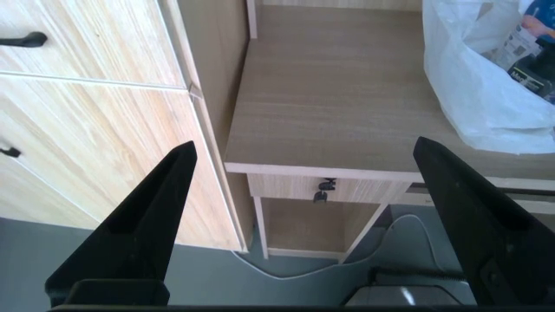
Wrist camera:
depth of the spot at 484,194
Roughly is fine.
Maybe 92 mm.
What's the camera depth reading for the spot at 276,95? Roughly is fine.
It's roughly 533 mm from the lens.
What's the z-distance of the spot at 238,231 from the camera? Roughly is fine.
It's roughly 858 mm from the lens.
Looking at this photo, what's the depth of the spot at 16,236? Roughly is fine.
I'd say 1143 mm.
For this image, determine the depth of the spot at 501,115. Roughly is fine.
Somewhere near 391 mm.
What's the distance from my viewpoint to the spot at 356,156? Roughly is fine.
Estimated at 460 mm.
distance camera the spot at 101,119
Roughly is fine.
About 465 mm.
How far apart, point to point, are the spot at 101,119 and the spot at 276,95? Roughly is fine.
Approximately 294 mm.
